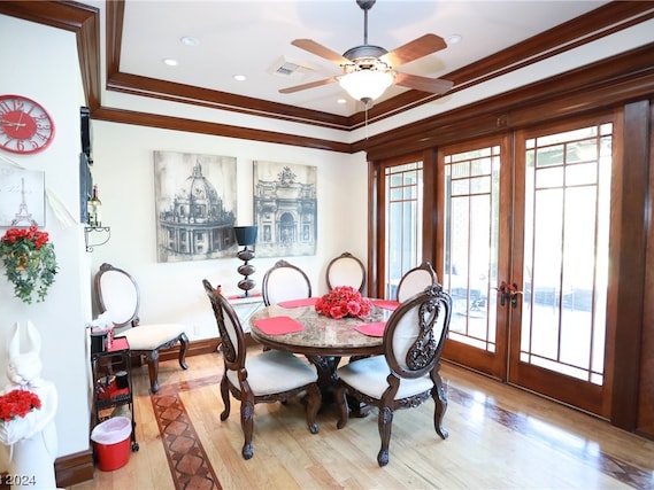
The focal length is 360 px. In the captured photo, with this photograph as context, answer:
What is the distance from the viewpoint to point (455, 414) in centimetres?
282

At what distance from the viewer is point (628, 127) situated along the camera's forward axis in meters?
2.44

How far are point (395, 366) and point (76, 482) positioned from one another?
1.97 metres

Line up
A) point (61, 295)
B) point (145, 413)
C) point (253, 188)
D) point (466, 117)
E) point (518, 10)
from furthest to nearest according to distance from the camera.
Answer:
point (253, 188) → point (466, 117) → point (145, 413) → point (518, 10) → point (61, 295)

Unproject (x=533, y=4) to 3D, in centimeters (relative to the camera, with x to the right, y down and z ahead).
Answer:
(137, -160, 236)

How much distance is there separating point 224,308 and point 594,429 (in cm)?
274

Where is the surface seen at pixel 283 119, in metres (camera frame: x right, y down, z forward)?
(-0.54, -1.57, 4.59)

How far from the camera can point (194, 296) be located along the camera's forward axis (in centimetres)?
417

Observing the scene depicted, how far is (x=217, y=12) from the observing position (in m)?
2.53

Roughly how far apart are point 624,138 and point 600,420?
207 cm

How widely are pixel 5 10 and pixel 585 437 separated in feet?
14.0

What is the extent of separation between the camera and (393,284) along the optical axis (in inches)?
185

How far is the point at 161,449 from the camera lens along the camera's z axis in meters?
2.48

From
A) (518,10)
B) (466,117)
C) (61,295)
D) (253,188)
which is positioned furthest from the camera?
(253,188)

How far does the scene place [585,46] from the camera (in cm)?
256

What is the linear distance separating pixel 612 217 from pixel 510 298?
106cm

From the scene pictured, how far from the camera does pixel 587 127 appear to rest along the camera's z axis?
2.72 m

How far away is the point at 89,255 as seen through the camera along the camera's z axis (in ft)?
10.9

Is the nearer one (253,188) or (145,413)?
(145,413)

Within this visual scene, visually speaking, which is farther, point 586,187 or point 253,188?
point 253,188

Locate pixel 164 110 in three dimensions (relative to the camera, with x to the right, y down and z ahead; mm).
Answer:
(-1695, -1411, 3897)

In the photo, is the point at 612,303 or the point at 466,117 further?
the point at 466,117

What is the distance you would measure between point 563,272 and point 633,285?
0.52 m
